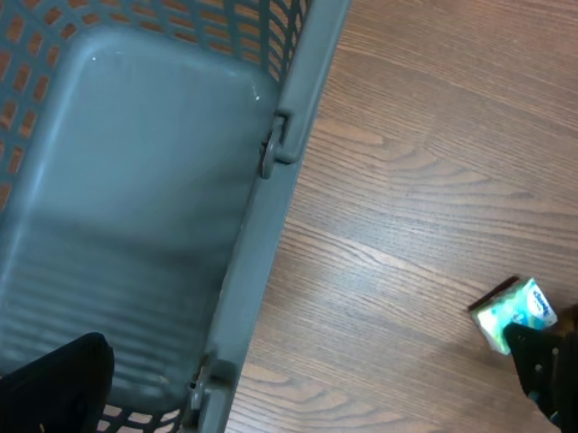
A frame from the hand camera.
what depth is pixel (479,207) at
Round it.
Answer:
17 inches.
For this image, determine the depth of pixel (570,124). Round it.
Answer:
17 inches.
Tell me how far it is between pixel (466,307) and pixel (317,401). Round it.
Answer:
8 inches.
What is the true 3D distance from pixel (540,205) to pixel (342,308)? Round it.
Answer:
10 inches.
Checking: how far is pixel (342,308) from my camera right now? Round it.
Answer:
17 inches.
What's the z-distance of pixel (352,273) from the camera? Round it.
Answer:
17 inches.
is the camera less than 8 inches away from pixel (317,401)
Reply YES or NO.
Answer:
NO.
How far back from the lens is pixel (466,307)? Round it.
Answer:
17 inches.
